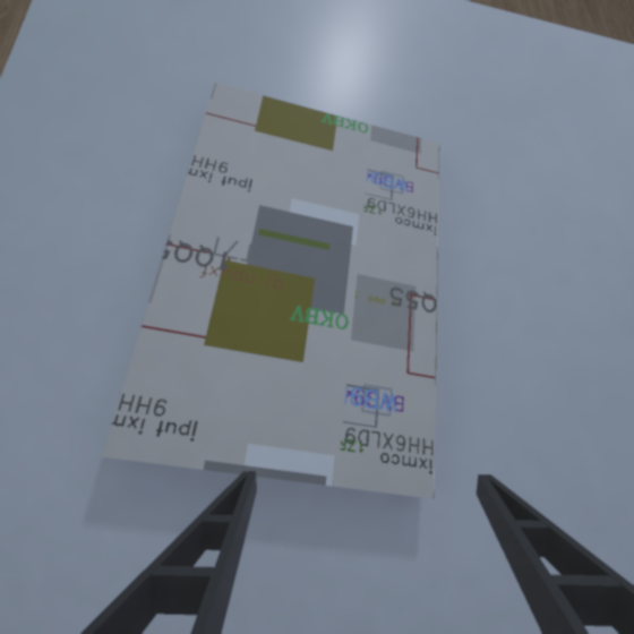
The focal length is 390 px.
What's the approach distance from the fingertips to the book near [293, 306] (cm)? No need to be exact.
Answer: roughly 11 cm
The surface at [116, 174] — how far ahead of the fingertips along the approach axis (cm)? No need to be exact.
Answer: roughly 15 cm
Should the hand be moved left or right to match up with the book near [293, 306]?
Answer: left
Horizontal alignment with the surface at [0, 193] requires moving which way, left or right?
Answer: left
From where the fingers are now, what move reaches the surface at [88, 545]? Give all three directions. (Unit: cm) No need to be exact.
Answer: 12 cm left, 7 cm down, 4 cm forward
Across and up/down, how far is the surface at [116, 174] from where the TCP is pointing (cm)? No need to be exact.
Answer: 14 cm left, 10 cm up
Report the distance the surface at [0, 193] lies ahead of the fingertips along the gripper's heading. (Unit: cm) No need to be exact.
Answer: roughly 12 cm
